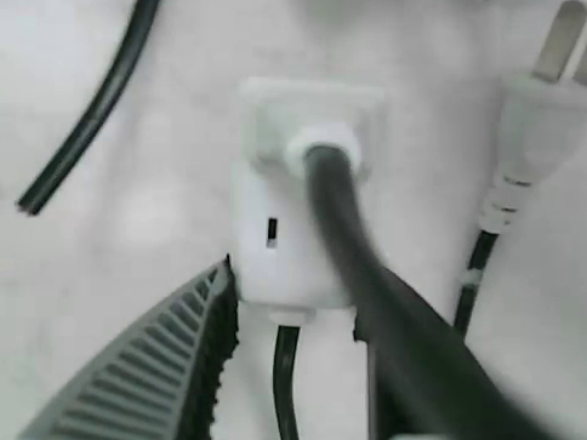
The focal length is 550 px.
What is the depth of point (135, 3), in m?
0.129
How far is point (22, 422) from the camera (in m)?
0.170
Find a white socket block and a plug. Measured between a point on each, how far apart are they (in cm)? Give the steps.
White socket block: pixel (285, 274), depth ≈ 10.7 cm
Plug: pixel (547, 119), depth ≈ 12.8 cm
Offset across the image ≈ 6.9 cm
Depth offset = 12.8 − 10.7 = 2.1 cm
Distance = √(offset across the image² + depth offset²) = √(6.9² + 2.1²) = 7.2 cm
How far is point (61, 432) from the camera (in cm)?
7.8
